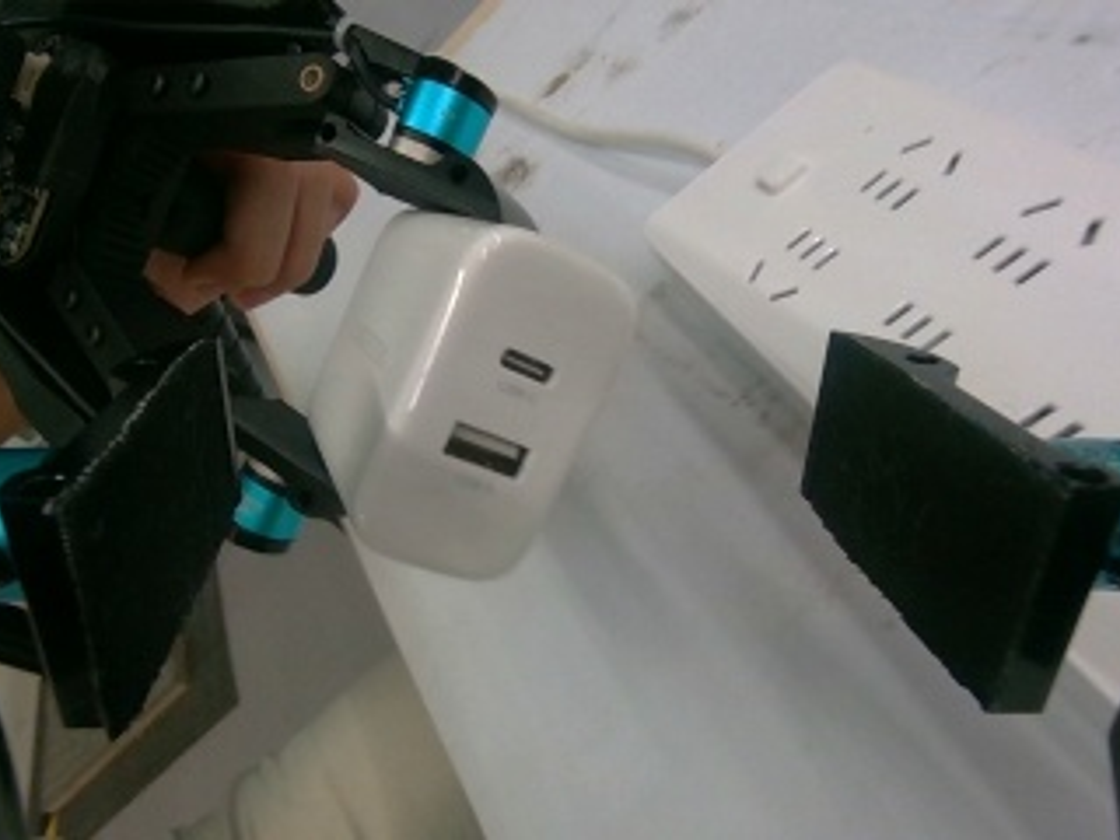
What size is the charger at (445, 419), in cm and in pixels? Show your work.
Real size ≈ 4.9 cm
Endpoints: (385, 551), (530, 233)
Size in pixels = √((530 - 385)² + (551 - 233)²) = 349 px
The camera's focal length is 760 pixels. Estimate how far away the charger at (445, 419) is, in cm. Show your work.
Distance = focal length × real size / size in pixels = 760 × 4.9 / 349 = 10.7 cm
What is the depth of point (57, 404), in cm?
15.1
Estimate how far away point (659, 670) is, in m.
0.212
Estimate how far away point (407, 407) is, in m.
0.103
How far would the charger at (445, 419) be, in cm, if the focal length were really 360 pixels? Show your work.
Distance = focal length × real size / size in pixels = 360 × 4.9 / 349 = 5.1 cm
